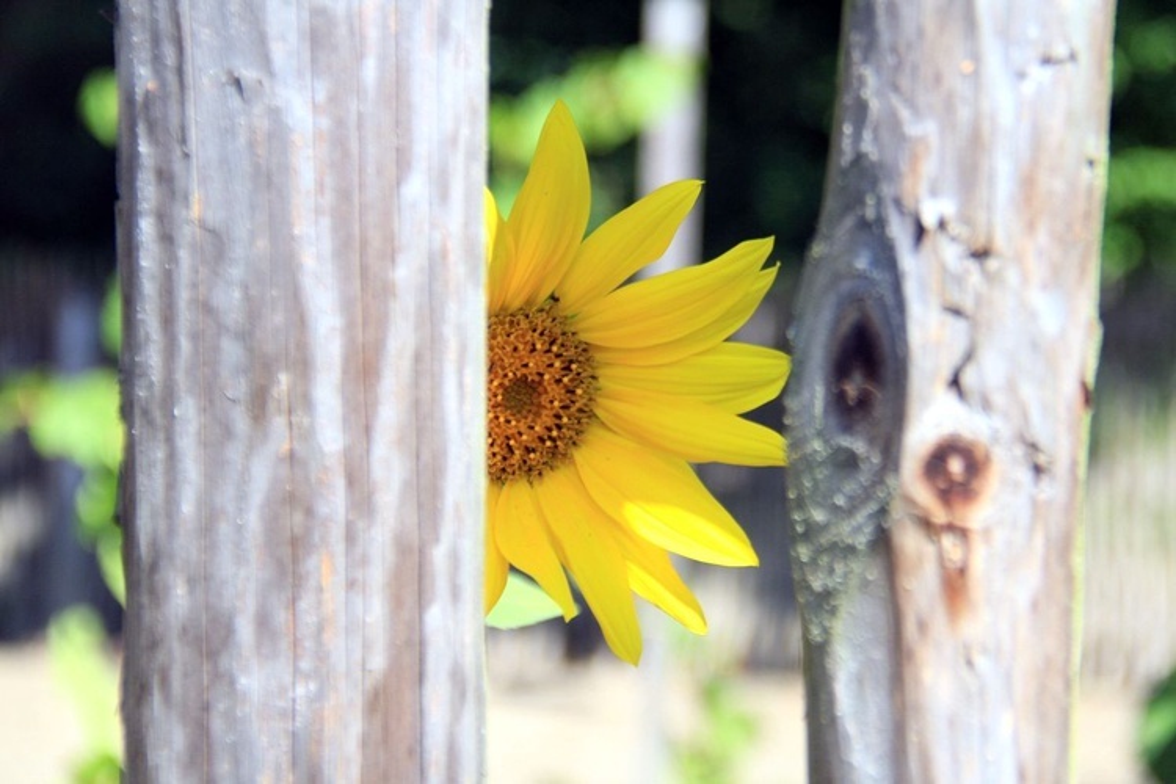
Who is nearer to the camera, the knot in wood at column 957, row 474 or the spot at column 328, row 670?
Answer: The knot in wood at column 957, row 474 and the spot at column 328, row 670 differ in depth, and the closer of them is the spot at column 328, row 670.
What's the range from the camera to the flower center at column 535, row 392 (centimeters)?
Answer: From where the picture was taken, the flower center at column 535, row 392 is about 50.4 centimeters away.
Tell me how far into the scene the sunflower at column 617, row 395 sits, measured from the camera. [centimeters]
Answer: Along the camera's viewing axis, the sunflower at column 617, row 395 is 50.1 centimeters out.
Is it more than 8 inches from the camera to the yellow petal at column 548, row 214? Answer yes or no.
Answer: yes
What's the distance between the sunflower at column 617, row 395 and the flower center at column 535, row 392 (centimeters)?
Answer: The actual distance between the sunflower at column 617, row 395 and the flower center at column 535, row 392 is close to 1.9 centimeters.
